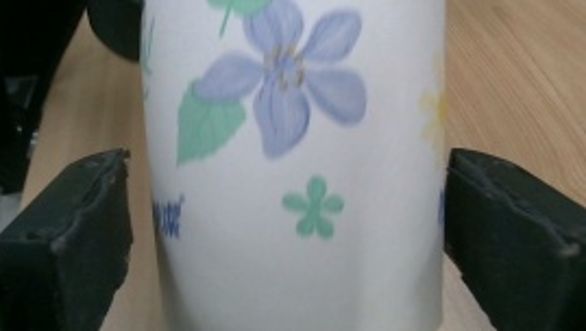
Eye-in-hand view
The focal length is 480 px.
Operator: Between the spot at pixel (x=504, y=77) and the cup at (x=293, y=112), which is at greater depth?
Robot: the spot at pixel (x=504, y=77)
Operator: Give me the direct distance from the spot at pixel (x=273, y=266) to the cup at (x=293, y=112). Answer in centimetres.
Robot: 2.7 centimetres
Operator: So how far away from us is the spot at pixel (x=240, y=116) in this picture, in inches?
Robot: 3.2 inches
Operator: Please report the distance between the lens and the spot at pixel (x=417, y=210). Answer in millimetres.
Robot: 89 millimetres
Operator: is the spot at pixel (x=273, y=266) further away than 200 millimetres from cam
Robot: no
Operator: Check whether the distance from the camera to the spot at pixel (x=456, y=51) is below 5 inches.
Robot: no
